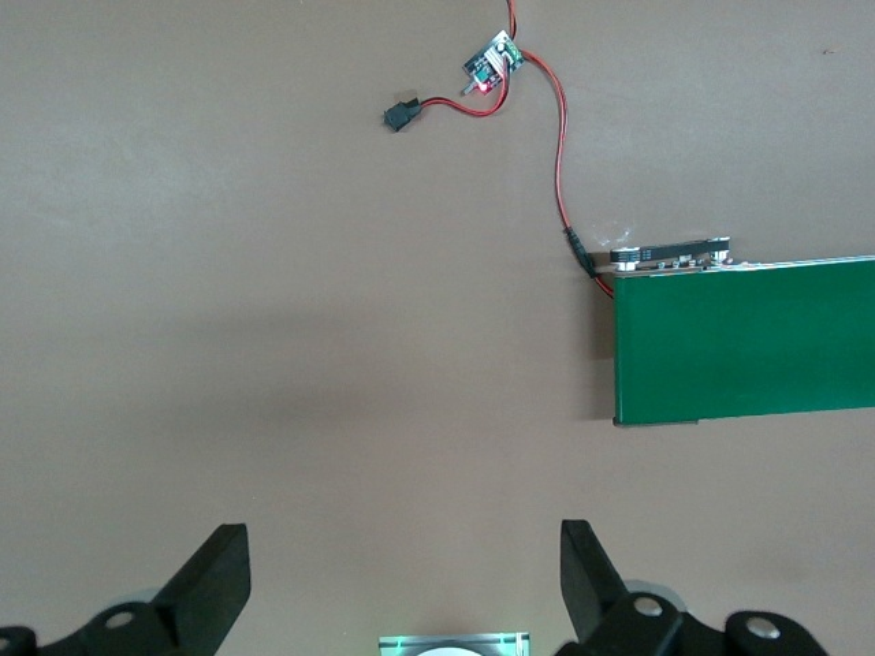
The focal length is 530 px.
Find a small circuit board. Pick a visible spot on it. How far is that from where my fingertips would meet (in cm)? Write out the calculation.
Where the fingertips would meet: pixel (408, 534), depth ≈ 16.4 cm
Small circuit board: pixel (499, 55), depth ≈ 51.0 cm
Ahead = object depth − fingertip depth = 51.0 − 16.4 = 34.6 cm
Right of the fingertips ≈ 6.6 cm
Down from the fingertips ≈ -33.2 cm
Total distance = √(ahead² + right² + down²) = √(34.6² + 6.6² + (-33.2)²) = 48.4 cm
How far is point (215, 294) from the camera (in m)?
0.583
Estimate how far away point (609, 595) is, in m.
0.114
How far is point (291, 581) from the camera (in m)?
0.667
